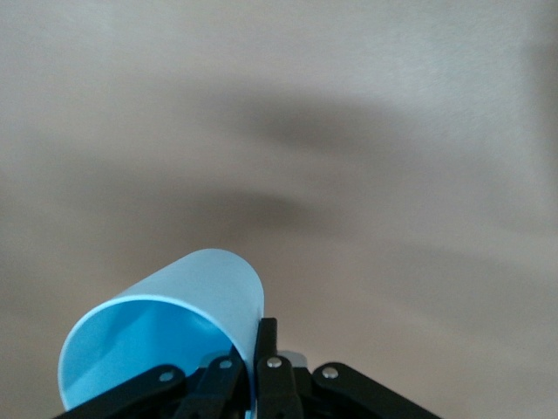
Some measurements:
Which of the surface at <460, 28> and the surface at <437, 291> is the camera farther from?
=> the surface at <437, 291>
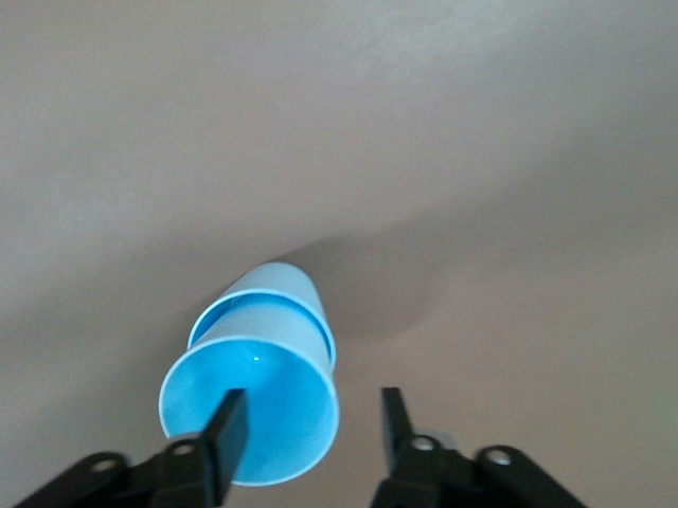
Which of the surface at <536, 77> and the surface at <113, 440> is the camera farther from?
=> the surface at <113, 440>
